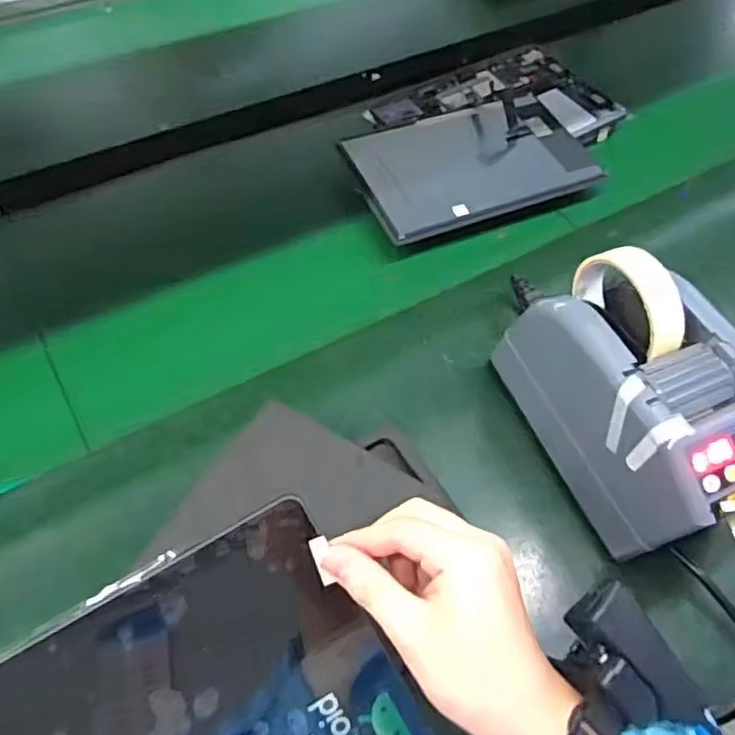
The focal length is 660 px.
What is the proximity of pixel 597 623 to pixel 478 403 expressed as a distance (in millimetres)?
253

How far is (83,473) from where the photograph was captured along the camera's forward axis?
20.02 inches

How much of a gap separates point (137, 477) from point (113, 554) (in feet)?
0.19

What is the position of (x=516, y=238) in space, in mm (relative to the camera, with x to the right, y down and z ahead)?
(154, -132, 664)

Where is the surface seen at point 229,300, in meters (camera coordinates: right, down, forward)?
(-0.135, -0.066, 0.667)

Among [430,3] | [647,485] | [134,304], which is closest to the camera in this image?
[647,485]

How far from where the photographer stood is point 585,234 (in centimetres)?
66.8

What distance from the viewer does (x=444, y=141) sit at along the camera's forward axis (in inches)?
27.85

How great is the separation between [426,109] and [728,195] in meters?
0.34

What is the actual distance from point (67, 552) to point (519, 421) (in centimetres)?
35.5

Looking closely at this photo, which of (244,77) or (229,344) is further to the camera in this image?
(244,77)

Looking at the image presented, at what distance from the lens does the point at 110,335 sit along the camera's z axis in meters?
0.62

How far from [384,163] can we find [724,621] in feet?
1.68

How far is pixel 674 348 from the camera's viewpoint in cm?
42.5

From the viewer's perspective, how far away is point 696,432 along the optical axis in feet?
1.27

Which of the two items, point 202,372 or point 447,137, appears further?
point 447,137

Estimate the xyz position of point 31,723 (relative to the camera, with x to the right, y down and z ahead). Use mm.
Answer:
(-151, 161, 312)

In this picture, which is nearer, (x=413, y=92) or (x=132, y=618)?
(x=132, y=618)

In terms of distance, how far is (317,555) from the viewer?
328 millimetres

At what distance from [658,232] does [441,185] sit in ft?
0.75

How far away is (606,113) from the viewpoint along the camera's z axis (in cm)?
74.1

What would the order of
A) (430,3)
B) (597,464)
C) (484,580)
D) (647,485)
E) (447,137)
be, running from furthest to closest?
(430,3) → (447,137) → (597,464) → (647,485) → (484,580)

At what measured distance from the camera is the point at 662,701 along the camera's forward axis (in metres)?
0.30
